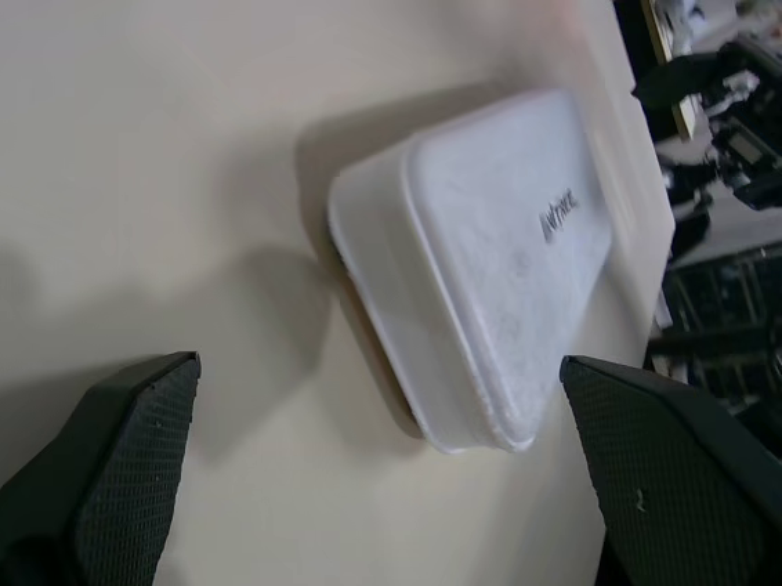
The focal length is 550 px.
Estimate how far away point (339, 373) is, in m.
0.136
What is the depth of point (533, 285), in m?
0.155
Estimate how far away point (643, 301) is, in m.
0.450
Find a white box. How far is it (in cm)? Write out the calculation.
Pixel: (470, 231)
Opposite edges: (437, 127), (544, 409)
Apparent size = sqrt((544 - 437)^2 + (409 - 127)^2) = 302 px
True size: about 7.8 cm
Distance from the camera = focal length * true size / apparent size = 550 * 7.8 / 302 = 14.2 cm
